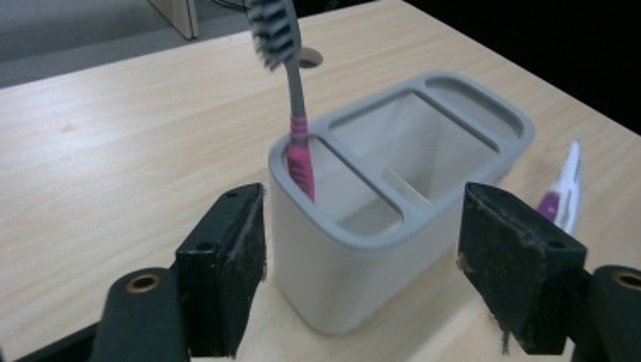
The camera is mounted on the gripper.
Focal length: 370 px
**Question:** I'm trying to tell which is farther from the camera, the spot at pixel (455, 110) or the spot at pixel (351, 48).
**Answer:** The spot at pixel (351, 48)

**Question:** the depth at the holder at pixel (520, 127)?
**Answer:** 21.2 centimetres

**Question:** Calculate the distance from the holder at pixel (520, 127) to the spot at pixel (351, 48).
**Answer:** 30.6 centimetres

